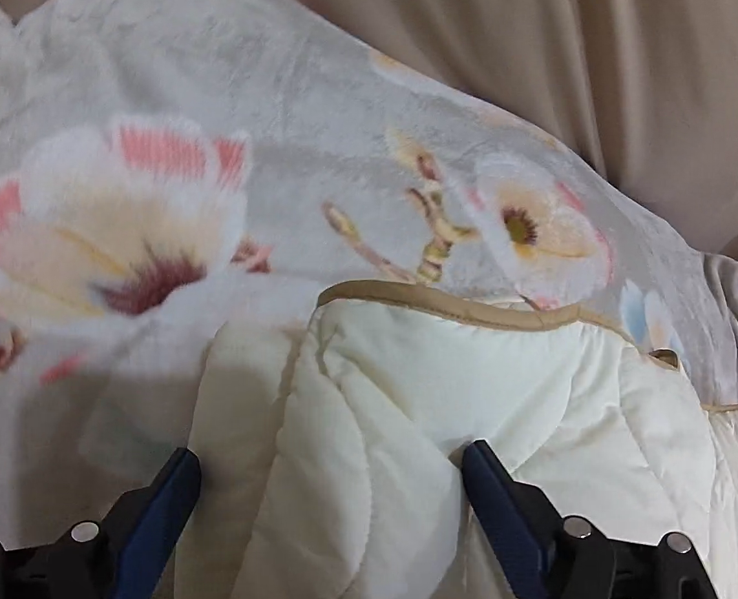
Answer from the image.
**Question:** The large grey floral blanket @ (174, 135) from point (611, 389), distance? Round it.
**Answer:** 0.28 m

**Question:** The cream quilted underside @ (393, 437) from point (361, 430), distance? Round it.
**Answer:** 0.01 m

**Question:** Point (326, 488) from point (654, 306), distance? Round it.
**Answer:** 0.42 m

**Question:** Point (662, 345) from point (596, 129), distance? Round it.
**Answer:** 0.28 m

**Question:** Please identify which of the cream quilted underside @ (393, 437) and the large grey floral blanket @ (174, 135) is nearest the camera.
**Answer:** the cream quilted underside

